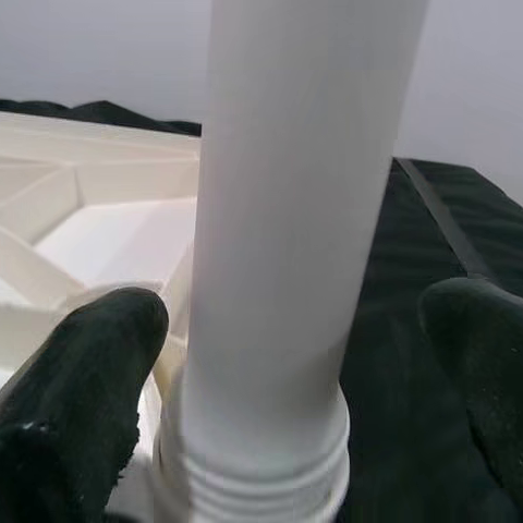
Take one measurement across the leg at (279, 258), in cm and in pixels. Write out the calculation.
Real span ≈ 3.5 cm
Edge pixels: (194, 248), (364, 269)
Span in the image = √((364 - 194)² + (269 - 248)²) = 171 px
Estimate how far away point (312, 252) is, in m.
0.080
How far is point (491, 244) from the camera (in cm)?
34.5
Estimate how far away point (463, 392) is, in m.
0.084
